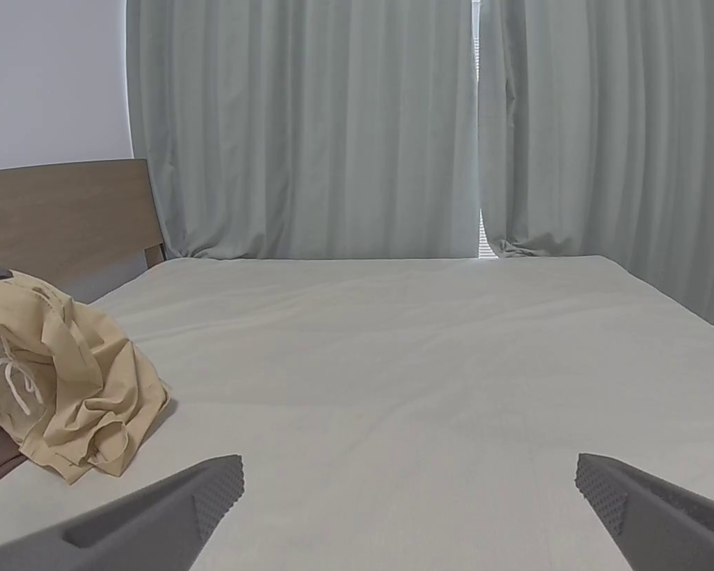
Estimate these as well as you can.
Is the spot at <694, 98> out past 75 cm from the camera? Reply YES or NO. YES
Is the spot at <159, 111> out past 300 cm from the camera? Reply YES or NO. NO
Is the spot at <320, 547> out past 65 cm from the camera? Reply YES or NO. NO
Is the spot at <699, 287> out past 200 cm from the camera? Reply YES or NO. NO
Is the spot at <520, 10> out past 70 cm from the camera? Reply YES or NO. YES
